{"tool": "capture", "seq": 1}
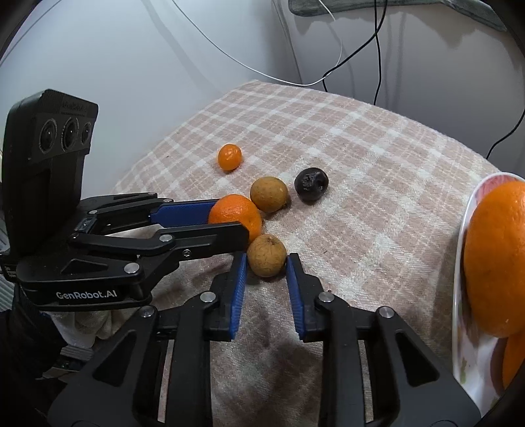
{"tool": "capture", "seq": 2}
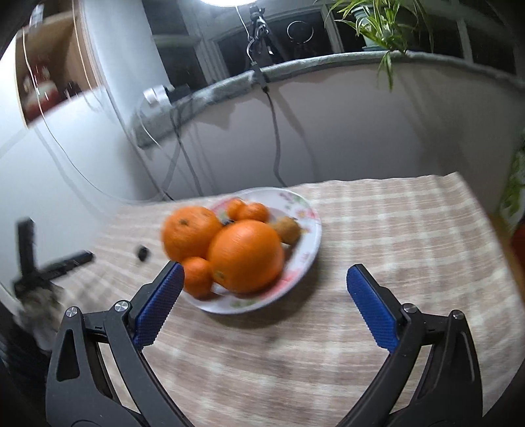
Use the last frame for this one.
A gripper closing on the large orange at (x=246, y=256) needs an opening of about 6.9 cm.
